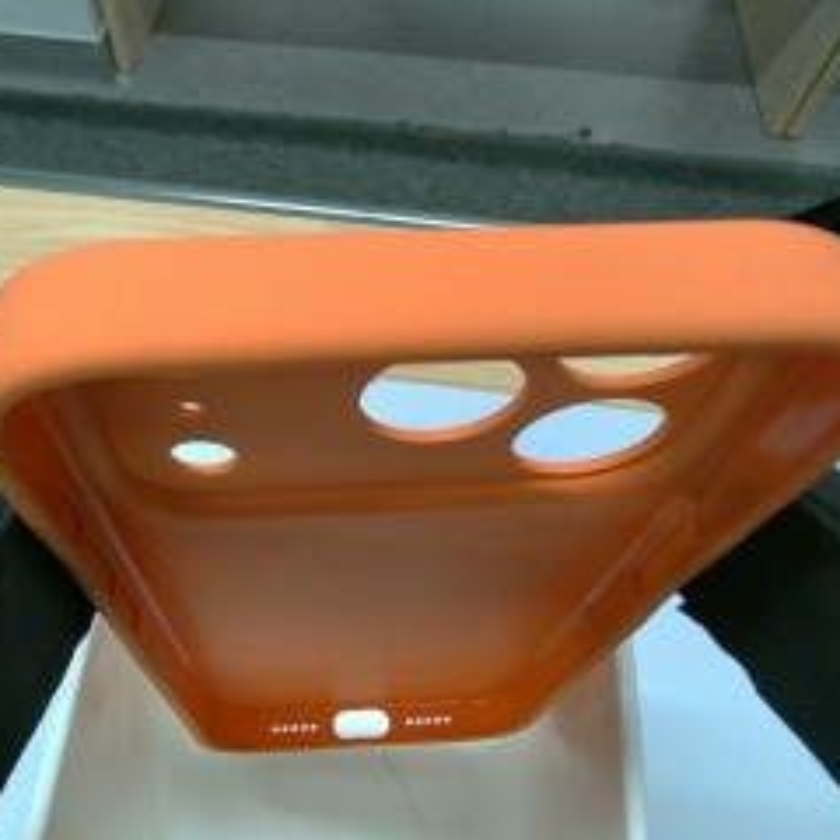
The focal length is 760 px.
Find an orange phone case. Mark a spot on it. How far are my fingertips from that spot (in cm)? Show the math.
Where the fingertips would meet: pixel (384, 463), depth ≈ 11.2 cm
Orange phone case: pixel (379, 551), depth ≈ 8.9 cm
Forward = object depth - fingertip depth = 8.9 - 11.2 = -2.3 cm
Right of the fingertips ≈ -0.2 cm
Down from the fingertips ≈ 0.9 cm
Distance = √(forward² + right² + down²) = √((-2.3)² + (-0.2)² + 0.9²) = 2.5 cm
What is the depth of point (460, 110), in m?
1.352
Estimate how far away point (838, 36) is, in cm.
113.1
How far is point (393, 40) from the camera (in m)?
1.452
